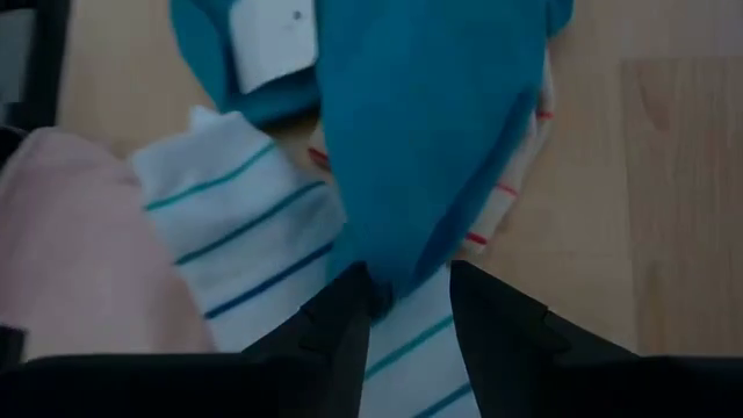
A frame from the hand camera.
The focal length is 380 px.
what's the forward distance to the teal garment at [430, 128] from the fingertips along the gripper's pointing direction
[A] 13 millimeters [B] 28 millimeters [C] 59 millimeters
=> [A]
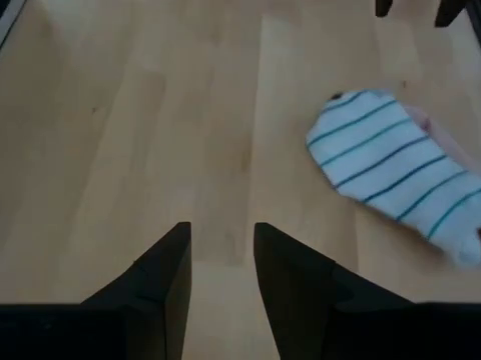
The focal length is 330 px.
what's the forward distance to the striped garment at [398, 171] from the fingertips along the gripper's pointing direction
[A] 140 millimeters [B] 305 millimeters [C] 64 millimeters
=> [A]
